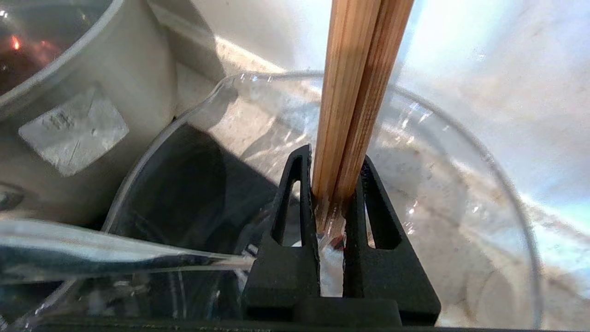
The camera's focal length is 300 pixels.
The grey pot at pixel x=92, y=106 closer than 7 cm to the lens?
Nope.
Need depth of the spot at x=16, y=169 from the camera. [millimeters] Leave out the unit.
140
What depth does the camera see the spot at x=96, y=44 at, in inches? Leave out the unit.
5.7
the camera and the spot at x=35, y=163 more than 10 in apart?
Nope.
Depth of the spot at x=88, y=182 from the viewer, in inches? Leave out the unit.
6.9
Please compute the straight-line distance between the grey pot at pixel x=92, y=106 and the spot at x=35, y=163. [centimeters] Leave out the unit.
3.8
